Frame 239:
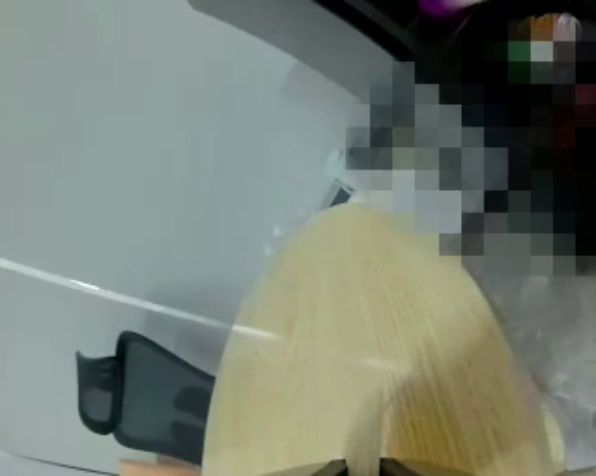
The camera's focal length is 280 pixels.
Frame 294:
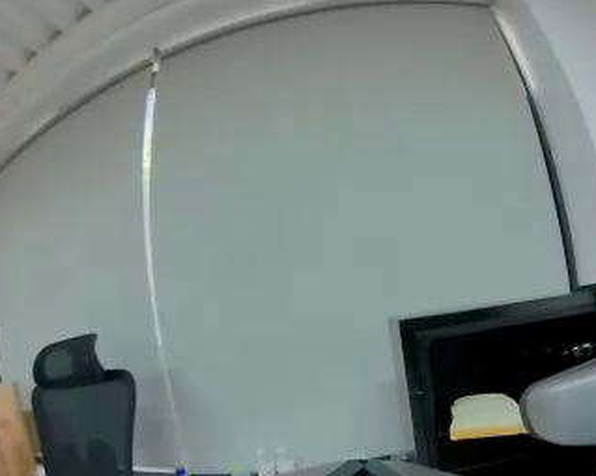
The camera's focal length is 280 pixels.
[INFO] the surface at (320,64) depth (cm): 127
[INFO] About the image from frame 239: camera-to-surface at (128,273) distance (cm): 101
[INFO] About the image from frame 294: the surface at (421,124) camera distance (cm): 109
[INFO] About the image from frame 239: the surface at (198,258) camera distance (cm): 103
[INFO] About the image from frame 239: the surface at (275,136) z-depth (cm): 93
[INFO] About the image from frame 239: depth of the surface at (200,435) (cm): 86
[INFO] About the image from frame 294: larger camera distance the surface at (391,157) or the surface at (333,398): surface at (391,157)
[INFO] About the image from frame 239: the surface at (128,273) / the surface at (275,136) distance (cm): 70
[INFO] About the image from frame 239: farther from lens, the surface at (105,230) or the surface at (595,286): surface at (105,230)
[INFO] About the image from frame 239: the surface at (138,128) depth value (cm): 86
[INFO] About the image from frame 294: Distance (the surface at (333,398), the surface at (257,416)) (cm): 32
